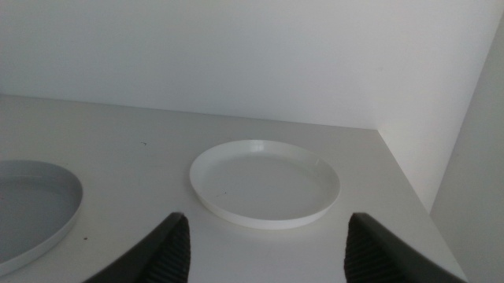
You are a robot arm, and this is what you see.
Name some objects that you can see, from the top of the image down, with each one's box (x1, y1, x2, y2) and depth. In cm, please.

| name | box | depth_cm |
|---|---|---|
| white round tray | [190, 140, 339, 230] | 45.6 |
| gray round tray | [0, 160, 83, 276] | 38.6 |

